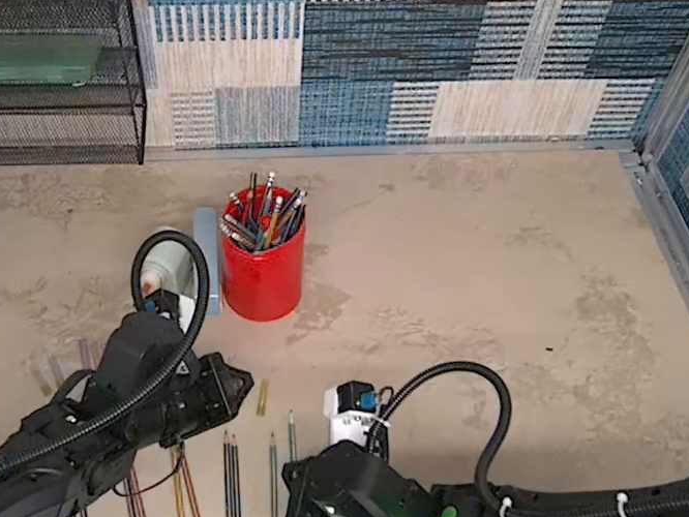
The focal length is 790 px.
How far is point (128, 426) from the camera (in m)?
0.66
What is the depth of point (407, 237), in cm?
112.0
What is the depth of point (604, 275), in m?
1.08
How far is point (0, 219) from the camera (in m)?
1.16
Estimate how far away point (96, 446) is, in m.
0.62
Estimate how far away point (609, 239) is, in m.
1.12
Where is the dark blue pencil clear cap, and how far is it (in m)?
(225, 435), 0.942 m
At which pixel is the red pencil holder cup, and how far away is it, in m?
(263, 225), 0.964 m
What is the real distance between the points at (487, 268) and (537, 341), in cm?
12.5
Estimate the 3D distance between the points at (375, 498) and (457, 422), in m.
0.36
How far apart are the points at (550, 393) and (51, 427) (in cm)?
63.5
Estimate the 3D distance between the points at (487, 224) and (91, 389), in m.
0.69
